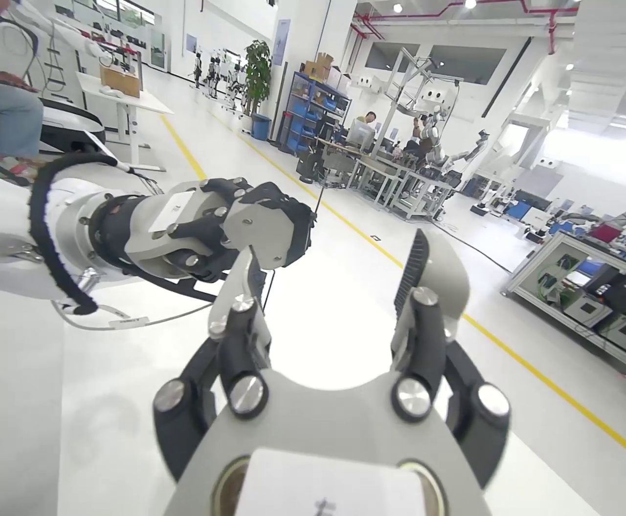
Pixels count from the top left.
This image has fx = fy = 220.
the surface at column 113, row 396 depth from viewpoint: 1 foot
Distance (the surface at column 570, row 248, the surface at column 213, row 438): 11 feet
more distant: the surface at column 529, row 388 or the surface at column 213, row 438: the surface at column 529, row 388
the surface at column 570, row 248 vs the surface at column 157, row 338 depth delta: 7 feet
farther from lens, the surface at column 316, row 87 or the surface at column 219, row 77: the surface at column 219, row 77
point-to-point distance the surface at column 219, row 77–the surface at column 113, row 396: 25 feet
